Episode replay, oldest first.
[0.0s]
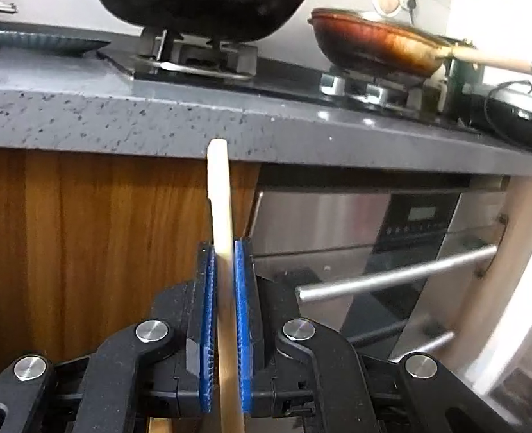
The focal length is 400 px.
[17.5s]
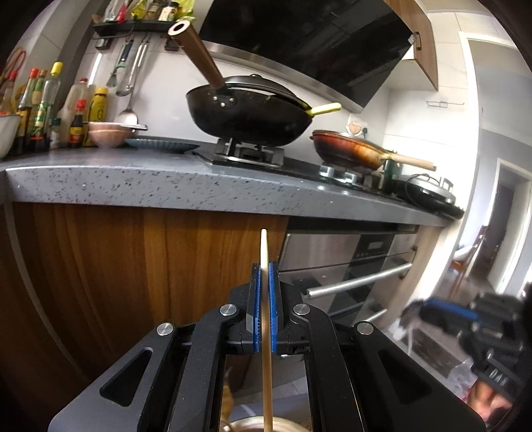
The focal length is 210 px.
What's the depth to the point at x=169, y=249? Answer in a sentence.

The point at x=169, y=249 has a depth from the camera of 25.5 cm.

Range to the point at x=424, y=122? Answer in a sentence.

Along the camera's viewing axis, the point at x=424, y=122 is 84.9 cm out.

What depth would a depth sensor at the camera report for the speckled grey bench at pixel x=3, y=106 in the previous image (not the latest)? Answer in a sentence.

The camera is separated from the speckled grey bench at pixel x=3, y=106 in the previous image (not the latest) by 21.6 cm.

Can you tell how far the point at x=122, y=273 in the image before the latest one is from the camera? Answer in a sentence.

Relative to the camera, the point at x=122, y=273 in the image before the latest one sits at a depth of 35.5 cm.

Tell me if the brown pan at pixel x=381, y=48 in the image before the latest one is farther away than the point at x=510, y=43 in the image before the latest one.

No.

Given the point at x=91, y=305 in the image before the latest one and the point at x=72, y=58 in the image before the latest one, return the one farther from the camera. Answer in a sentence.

As for the point at x=91, y=305 in the image before the latest one and the point at x=72, y=58 in the image before the latest one, the farther away is the point at x=72, y=58 in the image before the latest one.

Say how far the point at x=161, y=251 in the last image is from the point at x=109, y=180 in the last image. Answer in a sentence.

The actual distance between the point at x=161, y=251 in the last image and the point at x=109, y=180 in the last image is close to 12.3 cm.

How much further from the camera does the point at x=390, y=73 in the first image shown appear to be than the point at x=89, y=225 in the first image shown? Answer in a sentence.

Taking the point at x=89, y=225 in the first image shown as the reference, the point at x=390, y=73 in the first image shown is farther away by 40.9 cm.

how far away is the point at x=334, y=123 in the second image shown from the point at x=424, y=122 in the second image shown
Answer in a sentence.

A straight line from the point at x=424, y=122 in the second image shown to the point at x=334, y=123 in the second image shown would be 60.7 cm long.

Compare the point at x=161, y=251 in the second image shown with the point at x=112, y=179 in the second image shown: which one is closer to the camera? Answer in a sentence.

Comparing the point at x=161, y=251 in the second image shown and the point at x=112, y=179 in the second image shown, the smaller distance from the camera belongs to the point at x=112, y=179 in the second image shown.

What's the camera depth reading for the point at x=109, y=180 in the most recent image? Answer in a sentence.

The point at x=109, y=180 in the most recent image is at a depth of 16.8 cm.

